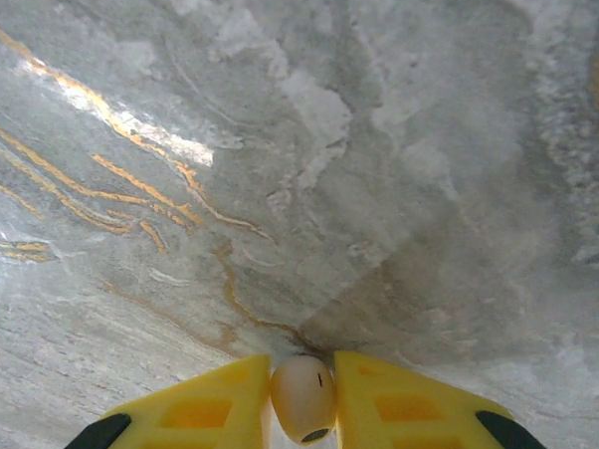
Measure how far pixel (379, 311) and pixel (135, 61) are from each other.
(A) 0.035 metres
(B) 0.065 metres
B
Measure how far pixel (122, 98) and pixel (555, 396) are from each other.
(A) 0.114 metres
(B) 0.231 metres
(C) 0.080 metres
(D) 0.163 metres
A
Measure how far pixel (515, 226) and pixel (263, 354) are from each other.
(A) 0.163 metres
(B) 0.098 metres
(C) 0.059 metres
C
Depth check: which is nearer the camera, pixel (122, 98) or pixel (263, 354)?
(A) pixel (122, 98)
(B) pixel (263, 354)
A
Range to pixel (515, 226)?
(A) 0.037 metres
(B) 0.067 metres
B
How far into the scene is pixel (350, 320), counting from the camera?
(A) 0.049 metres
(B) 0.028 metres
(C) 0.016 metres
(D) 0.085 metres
D
